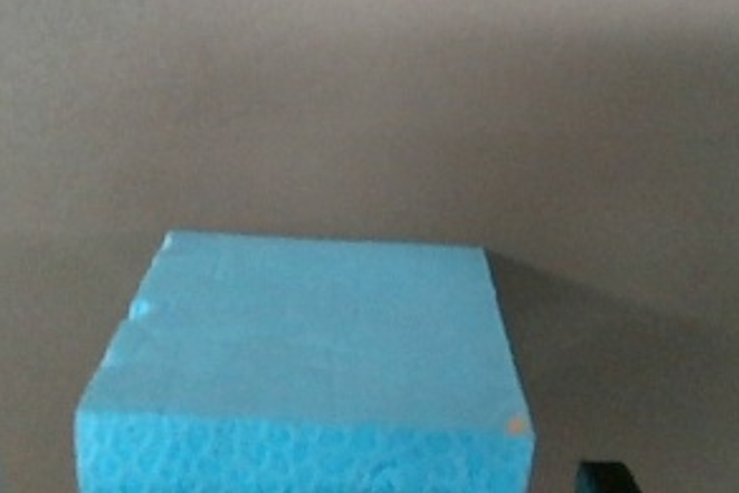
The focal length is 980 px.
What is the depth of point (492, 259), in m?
0.182
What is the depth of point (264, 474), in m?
0.124
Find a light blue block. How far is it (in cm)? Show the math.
Pixel: (304, 431)
Edges: (79, 484), (525, 484)
Apparent size = 525 - 79 = 446 px
Physical size ~ 5.7 cm
Distance from the camera = focal length * physical size / apparent size = 980 * 5.7 / 446 = 12.5 cm
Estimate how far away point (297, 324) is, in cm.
14.7
